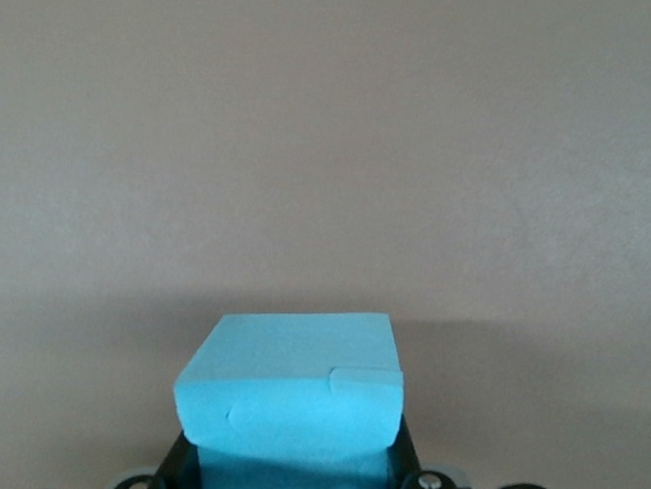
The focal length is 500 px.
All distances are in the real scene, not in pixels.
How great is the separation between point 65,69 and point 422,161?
221 millimetres

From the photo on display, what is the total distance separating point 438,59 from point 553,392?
17.6 cm

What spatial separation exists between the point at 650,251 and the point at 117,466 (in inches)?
11.93

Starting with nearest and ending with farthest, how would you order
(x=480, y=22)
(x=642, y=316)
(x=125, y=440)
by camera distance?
1. (x=642, y=316)
2. (x=480, y=22)
3. (x=125, y=440)

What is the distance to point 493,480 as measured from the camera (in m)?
0.241

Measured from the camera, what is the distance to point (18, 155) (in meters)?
0.304

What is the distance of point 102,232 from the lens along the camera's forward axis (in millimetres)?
290

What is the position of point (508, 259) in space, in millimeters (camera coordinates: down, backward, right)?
(7, -244, 91)

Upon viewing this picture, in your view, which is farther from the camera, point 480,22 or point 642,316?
point 480,22

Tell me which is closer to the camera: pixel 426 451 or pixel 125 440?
pixel 426 451

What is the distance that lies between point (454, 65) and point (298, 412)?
20.0 cm

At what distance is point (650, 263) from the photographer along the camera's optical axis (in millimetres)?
231

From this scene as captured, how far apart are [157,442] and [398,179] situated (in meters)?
0.196

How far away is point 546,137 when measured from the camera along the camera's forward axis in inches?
9.55

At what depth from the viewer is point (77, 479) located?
28.4 cm

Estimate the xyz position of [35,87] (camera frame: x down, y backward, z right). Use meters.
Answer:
(-0.096, -0.304, -0.178)

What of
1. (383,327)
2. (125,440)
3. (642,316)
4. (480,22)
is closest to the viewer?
(383,327)

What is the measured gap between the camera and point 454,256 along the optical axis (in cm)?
24.9

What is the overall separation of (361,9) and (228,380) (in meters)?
0.217

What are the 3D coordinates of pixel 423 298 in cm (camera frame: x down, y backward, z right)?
(2.8, -25.2, 5.0)

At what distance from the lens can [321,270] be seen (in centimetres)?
26.3

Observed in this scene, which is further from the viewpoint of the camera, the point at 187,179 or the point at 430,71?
the point at 187,179

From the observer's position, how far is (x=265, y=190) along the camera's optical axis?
0.271m
